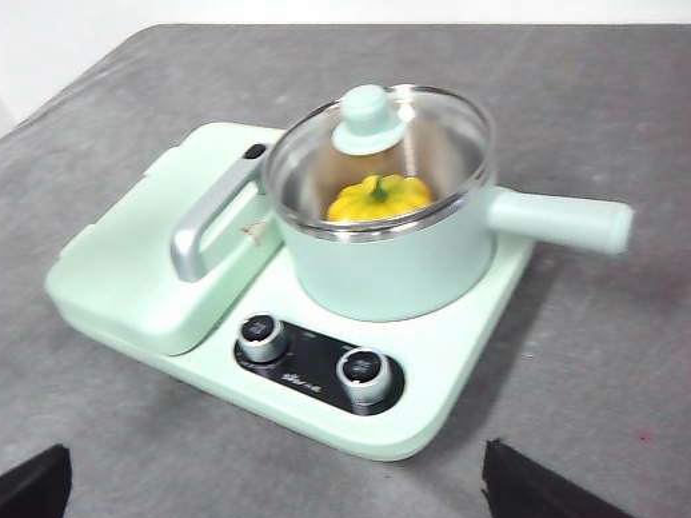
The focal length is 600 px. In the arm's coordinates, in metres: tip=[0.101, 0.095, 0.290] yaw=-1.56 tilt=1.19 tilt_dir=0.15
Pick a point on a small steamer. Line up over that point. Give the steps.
Small steamer: at (392, 261)
Spot straight below the gripper: below the image
Gap right in the image ≈ 0.028 m
Gap up in the image ≈ 0.239 m
Image right, in the arm's axes = (cos(yaw), sin(yaw)) = (cos(-1.56), sin(-1.56)) = (0.011, -1.000)
Image up, in the arm's axes = (-sin(yaw), cos(yaw)) = (1.000, 0.011)
Move = gap right × image right + gap up × image up = 0.028 × (0.011, -1.000) + 0.239 × (1.000, 0.011) = (0.239, -0.025) m
Target = tip + move = (0.101, 0.095) + (0.239, -0.025) = (0.340, 0.070) m
Distance to move = √(0.239² + (-0.025)²) = 0.240 m
Lined up before the move (within 0.02 m)? 0.240 ≥ 0.02, so no
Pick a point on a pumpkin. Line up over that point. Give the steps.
Pumpkin: at (379, 199)
Spot straight below the gripper: below the image
Gap right in the image ≈ 0.027 m
Gap up in the image ≈ 0.314 m
Image right, in the arm's axes = (cos(yaw), sin(yaw)) = (cos(-1.56), sin(-1.56)) = (0.011, -1.000)
Image up, in the arm's axes = (-sin(yaw), cos(yaw)) = (1.000, 0.011)
Move = gap right × image right + gap up × image up = 0.027 × (0.011, -1.000) + 0.314 × (1.000, 0.011) = (0.314, -0.024) m
Target = tip + move = (0.101, 0.095) + (0.314, -0.024) = (0.415, 0.071) m
Distance to move = √(0.314² + (-0.024)²) = 0.315 m
Lined up before the move (within 0.02 m)? 0.315 ≥ 0.02, so no
